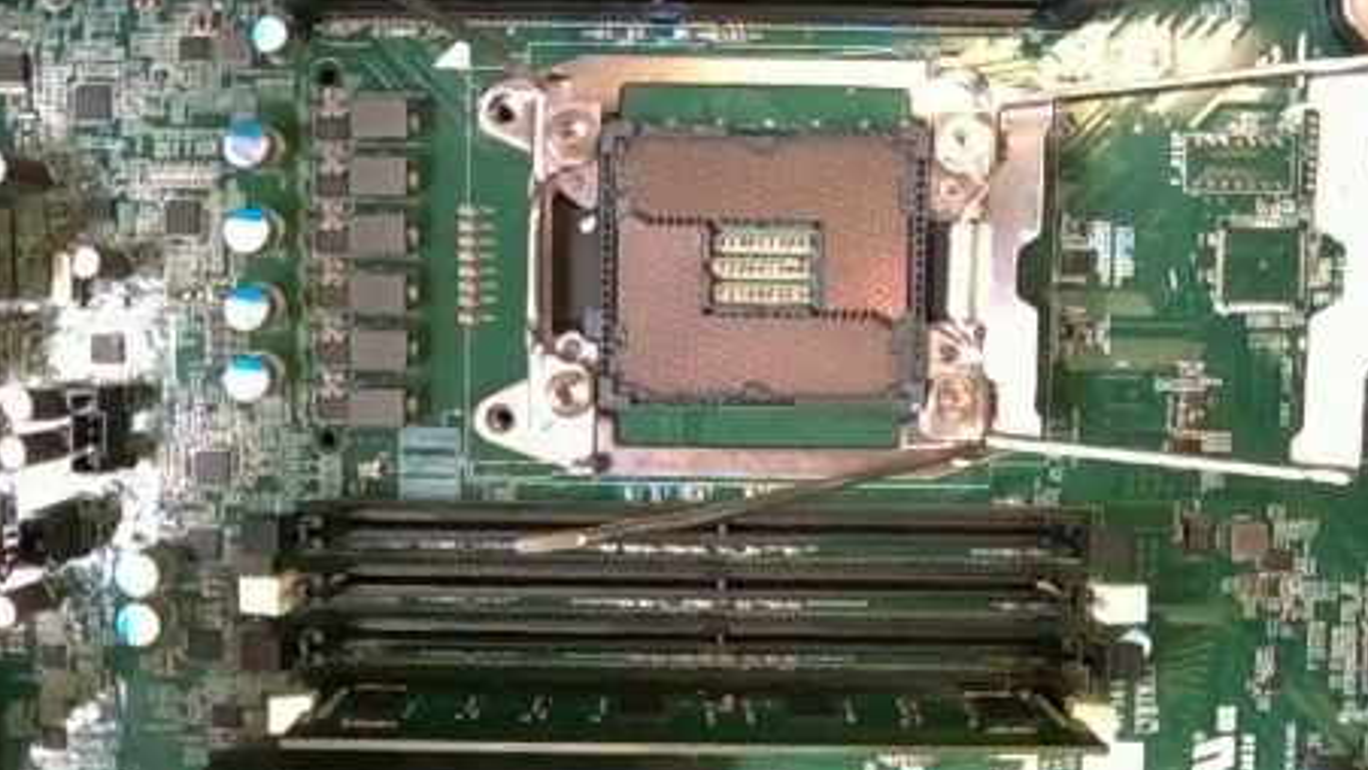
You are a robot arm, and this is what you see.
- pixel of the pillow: Not in the image.
- the CPU socket at (x=759, y=253) distance from viewpoint: 8.6 inches.
